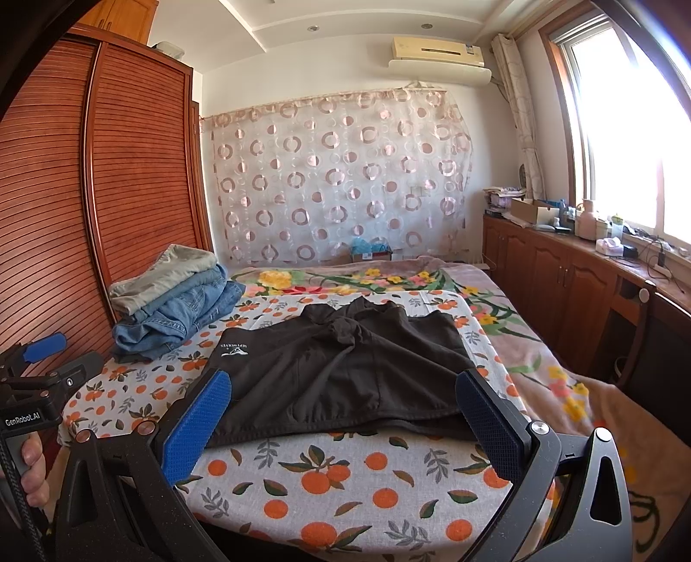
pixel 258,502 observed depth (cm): 16.7
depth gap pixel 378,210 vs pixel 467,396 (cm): 203.8
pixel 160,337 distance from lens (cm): 34.8
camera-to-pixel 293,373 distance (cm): 32.6
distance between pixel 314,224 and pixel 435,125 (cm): 135.8
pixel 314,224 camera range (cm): 219.8
